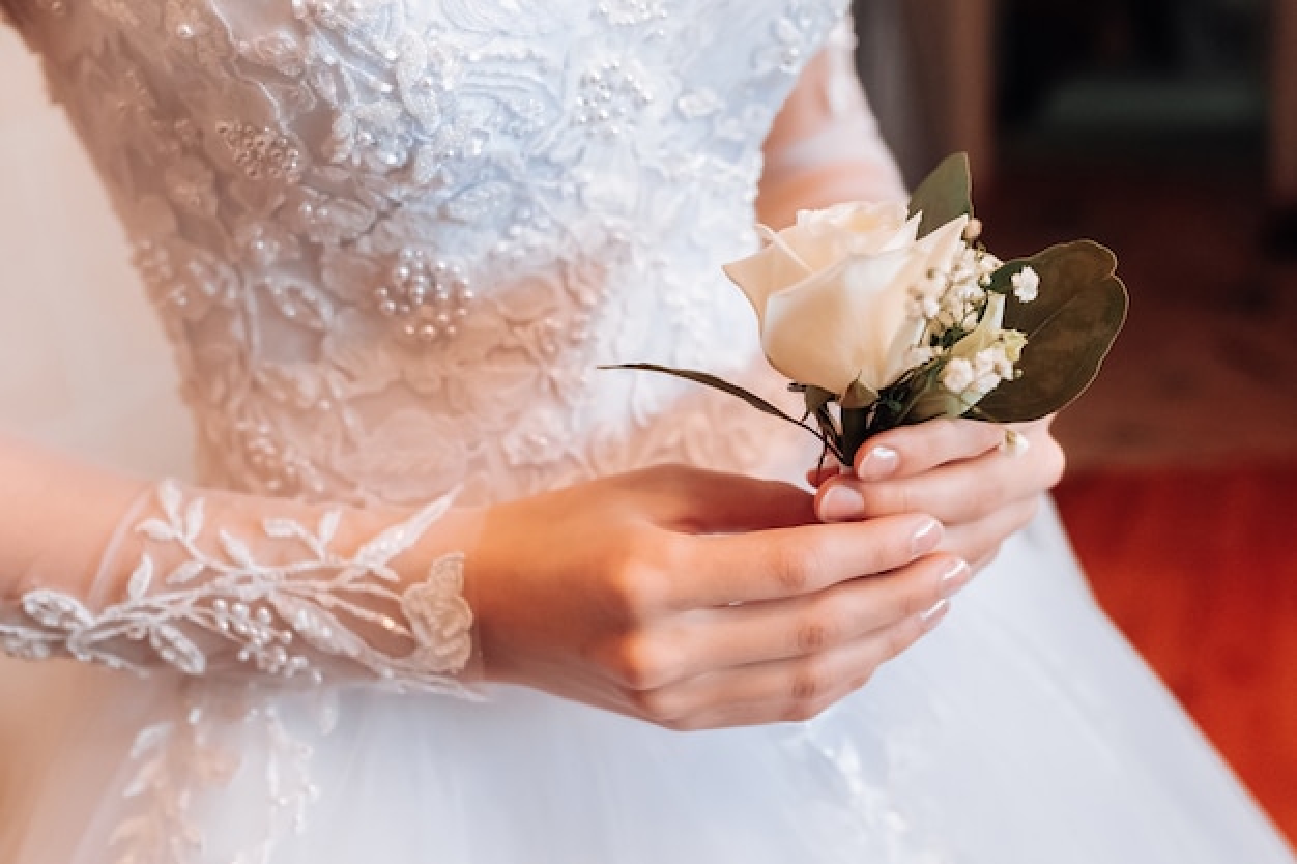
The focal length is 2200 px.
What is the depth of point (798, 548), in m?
0.721
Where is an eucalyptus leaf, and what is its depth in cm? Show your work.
Pixel: (1059, 328)
Edge pixels: (1020, 419), (1094, 243)
Span in pixels = sqrt((1094 - 1020)^2 + (419 - 243)^2) = 191 px
Physical span ≈ 6.4 cm
Depth = focal length * physical span / span in pixels = 2200 * 6.4 / 191 = 73.7 cm
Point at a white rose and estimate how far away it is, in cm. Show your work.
Pixel: (844, 293)
Edge pixels: (765, 351), (964, 216)
Span in pixels = sqrt((964 - 765)^2 + (351 - 216)^2) = 240 px
Physical span ≈ 7.6 cm
Depth = focal length * physical span / span in pixels = 2200 * 7.6 / 240 = 69.7 cm
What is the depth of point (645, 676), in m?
0.729
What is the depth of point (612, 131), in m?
0.863
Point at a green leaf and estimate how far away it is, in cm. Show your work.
Pixel: (715, 386)
Edge pixels: (599, 367), (813, 429)
Span in pixels = sqrt((813 - 599)^2 + (429 - 367)^2) = 223 px
Physical span ≈ 7.4 cm
Depth = focal length * physical span / span in pixels = 2200 * 7.4 / 223 = 73.0 cm
